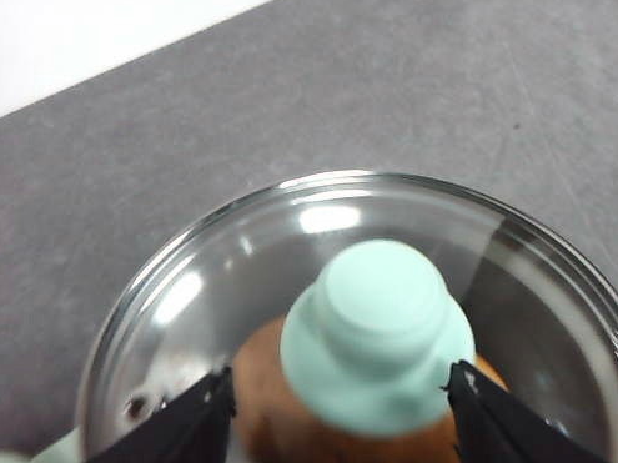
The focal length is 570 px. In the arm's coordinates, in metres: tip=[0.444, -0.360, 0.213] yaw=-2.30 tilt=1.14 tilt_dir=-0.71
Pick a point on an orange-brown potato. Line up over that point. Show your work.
Orange-brown potato: at (352, 462)
Spot straight below the gripper: (350, 413)
Offset right in the image ≈ 0.000 m
Offset up in the image ≈ -0.003 m
Image right, in the arm's axes = (cos(yaw), sin(yaw)) = (cos(-2.30), sin(-2.30)) = (-0.666, -0.746)
Image up, in the arm's axes = (-sin(yaw), cos(yaw)) = (0.746, -0.666)
Move = offset right * image right + offset up * image up = 0.000 * (-0.666, -0.746) + (-0.003) * (0.746, -0.666) = (-0.002, 0.002) m
New position = tip + move = (0.444, -0.360) + (-0.002, 0.002) = (0.442, -0.358) m
Length of the move = sqrt((-0.002)^2 + 0.002^2) = 0.003 m
Already lined up (within 0.02 m)? 0.003 < 0.02, so yes
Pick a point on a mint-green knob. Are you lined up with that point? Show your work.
Mint-green knob: at (371, 333)
Spot straight below the gripper: (350, 413)
Offset right in the image ≈ 0.005 m
Offset up in the image ≈ 0.007 m
Image right, in the arm's axes = (cos(yaw), sin(yaw)) = (cos(-2.30), sin(-2.30)) = (-0.666, -0.746)
Image up, in the arm's axes = (-sin(yaw), cos(yaw)) = (0.746, -0.666)
Move = offset right * image right + offset up * image up = 0.005 * (-0.666, -0.746) + 0.007 * (0.746, -0.666) = (0.002, -0.008) m
New position = tip + move = (0.444, -0.360) + (0.002, -0.008) = (0.446, -0.368) m
Length of the move = sqrt(0.002^2 + (-0.008)^2) = 0.008 m
Lined up (within 0.02 m)? 0.008 < 0.02, so yes
